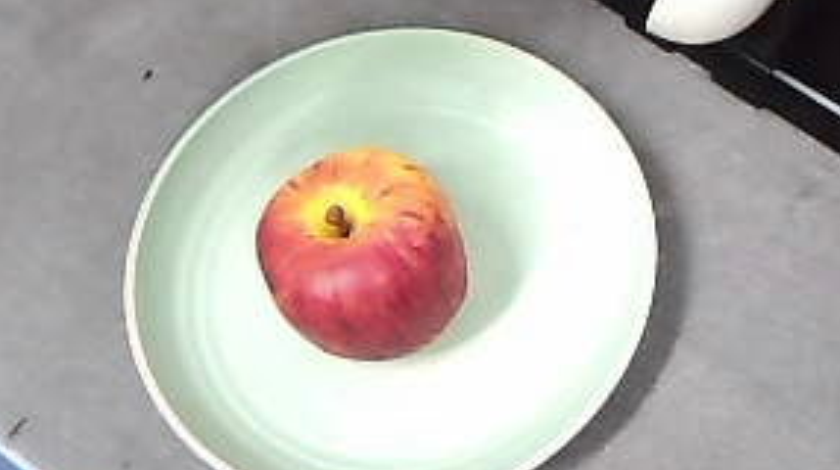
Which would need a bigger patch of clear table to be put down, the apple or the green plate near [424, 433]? the green plate
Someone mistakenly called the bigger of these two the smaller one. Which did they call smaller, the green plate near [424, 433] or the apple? the green plate
